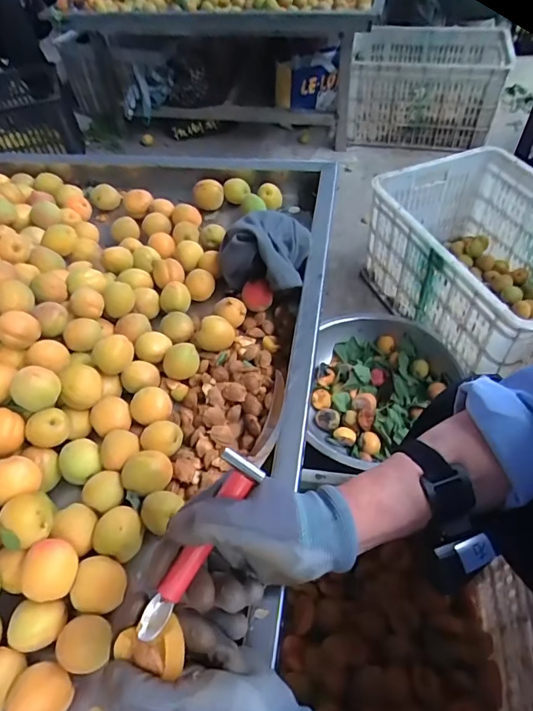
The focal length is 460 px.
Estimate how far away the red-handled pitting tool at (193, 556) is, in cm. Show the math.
Opposite edges: (244, 457), (152, 641)
True span across the view ~ 13.9 cm
Apparent span = sqrt((244 - 152)**2 + (641 - 457)**2) = 206 px
Distance = focal length * true span / apparent span = 460 * 13.9 / 206 = 31.0 cm
